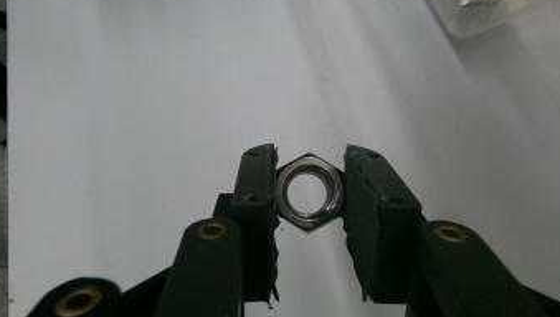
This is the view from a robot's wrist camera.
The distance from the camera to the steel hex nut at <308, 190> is 6.3in.
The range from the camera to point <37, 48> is 8.3in.
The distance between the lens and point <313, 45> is 7.1in.
